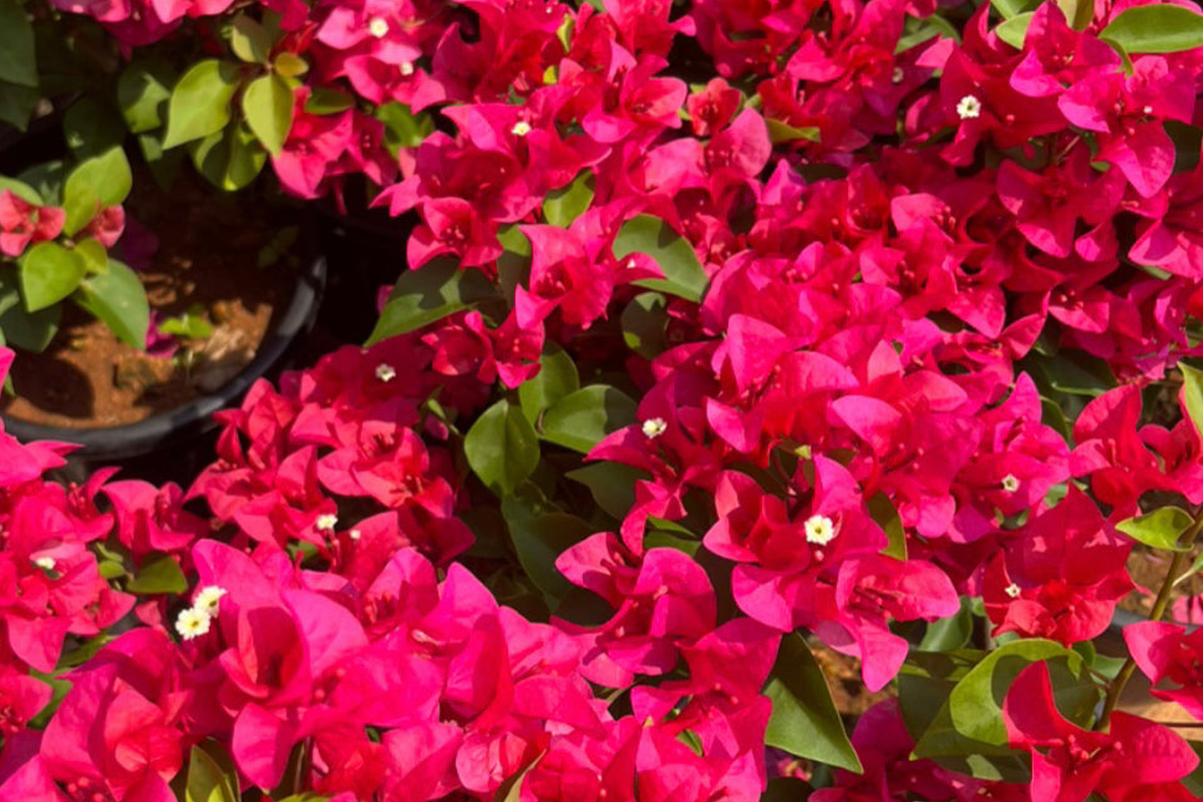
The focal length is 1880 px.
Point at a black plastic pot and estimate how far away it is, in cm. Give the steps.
Pixel: (189, 420)
Edge pixels: (13, 136), (216, 430)
Apparent size = √((216 - 13)² + (430 - 136)²) = 357 px
Physical size ≈ 20.7 cm
Depth = focal length × physical size / apparent size = 1880 × 20.7 / 357 = 109.0 cm
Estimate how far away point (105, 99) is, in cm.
103.9
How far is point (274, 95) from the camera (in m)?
0.94
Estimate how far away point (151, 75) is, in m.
1.01
